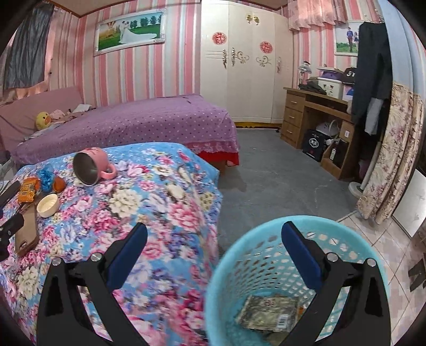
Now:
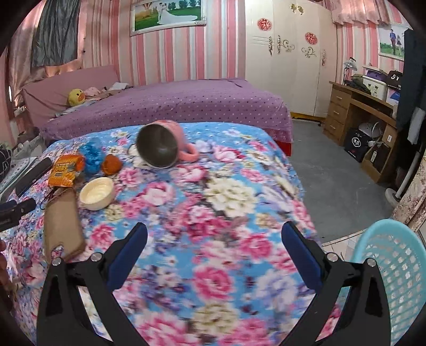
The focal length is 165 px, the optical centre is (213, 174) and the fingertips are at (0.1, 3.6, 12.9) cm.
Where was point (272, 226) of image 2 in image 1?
[146, 224]
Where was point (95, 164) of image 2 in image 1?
[47, 184]
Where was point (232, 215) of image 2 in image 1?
[122, 216]
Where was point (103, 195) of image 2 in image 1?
[50, 206]
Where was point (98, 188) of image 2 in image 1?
[49, 202]
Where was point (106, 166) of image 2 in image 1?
[55, 186]
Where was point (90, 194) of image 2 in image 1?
[44, 206]
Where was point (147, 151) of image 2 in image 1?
[80, 173]
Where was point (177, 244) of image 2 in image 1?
[87, 236]
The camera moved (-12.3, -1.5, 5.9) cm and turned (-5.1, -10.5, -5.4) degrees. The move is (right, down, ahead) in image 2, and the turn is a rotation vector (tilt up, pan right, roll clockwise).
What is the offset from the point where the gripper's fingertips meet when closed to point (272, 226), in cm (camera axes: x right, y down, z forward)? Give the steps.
In image 1: (146, 224)
Lens distortion: too large to triangulate
Estimated depth ≈ 16.6 cm
Right of the camera ≈ 6.5 cm
Down from the camera ≈ 5.7 cm
Offset = (right, down, depth) - fingertips = (6.5, 5.7, 16.6) - (0.1, 3.6, 12.9) = (6.4, 2.1, 3.7) cm
Between the fingers? no
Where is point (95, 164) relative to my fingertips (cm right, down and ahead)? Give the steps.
In image 1: (47, 184)
Lens distortion: too large to triangulate
Estimated depth ≈ 22.9 cm
Right of the camera ≈ -20.2 cm
Down from the camera ≈ -1.8 cm
Offset = (right, down, depth) - fingertips = (-20.2, -1.8, 22.9) - (0.1, 3.6, 12.9) = (-20.3, -5.4, 10.0) cm
Between the fingers? no
